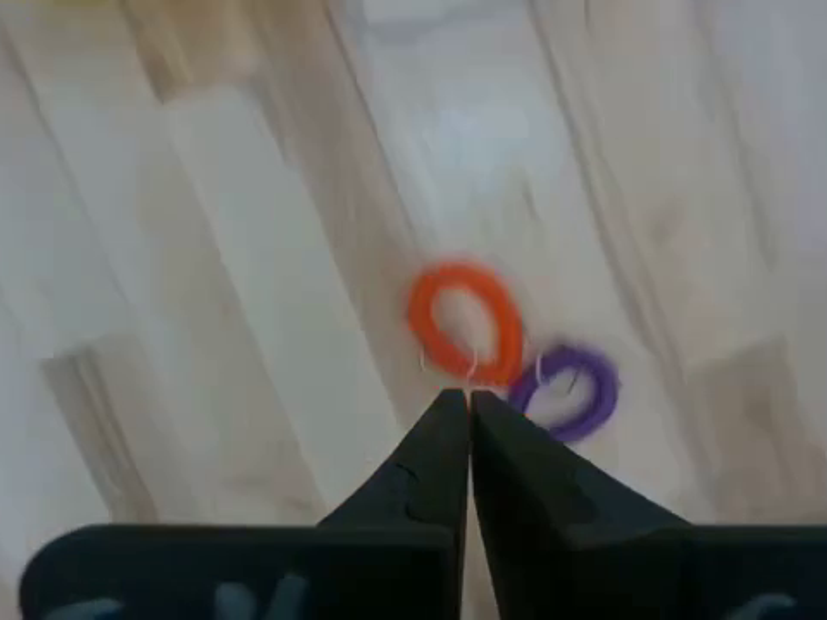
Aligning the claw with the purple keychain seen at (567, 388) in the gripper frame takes 5.7 centimeters right and 6.1 centimeters down.
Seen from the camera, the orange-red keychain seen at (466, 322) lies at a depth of 24.1 centimeters.
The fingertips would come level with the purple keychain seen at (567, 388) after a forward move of 12.4 centimeters.
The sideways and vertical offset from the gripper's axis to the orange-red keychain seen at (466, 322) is 1.1 centimeters right and 3.2 centimeters down.
